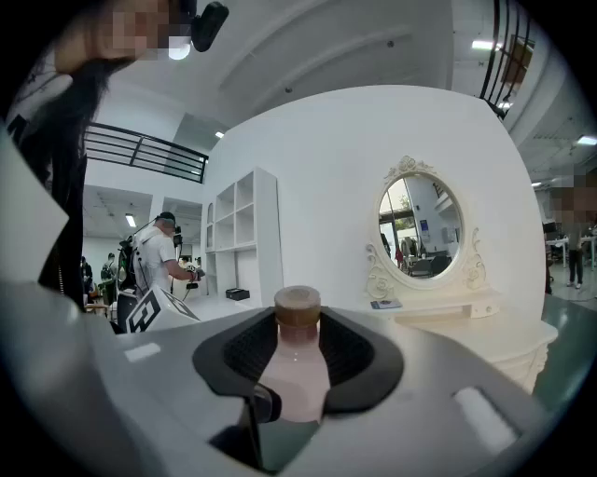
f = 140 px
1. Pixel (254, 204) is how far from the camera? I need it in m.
1.019 m.
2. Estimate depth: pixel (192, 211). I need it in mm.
2722 mm.
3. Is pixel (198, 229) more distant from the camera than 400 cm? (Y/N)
N.
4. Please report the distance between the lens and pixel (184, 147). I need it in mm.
2394 mm.
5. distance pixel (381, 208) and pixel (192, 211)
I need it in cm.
352.5 cm.
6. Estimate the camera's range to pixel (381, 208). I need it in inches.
28.5 in.
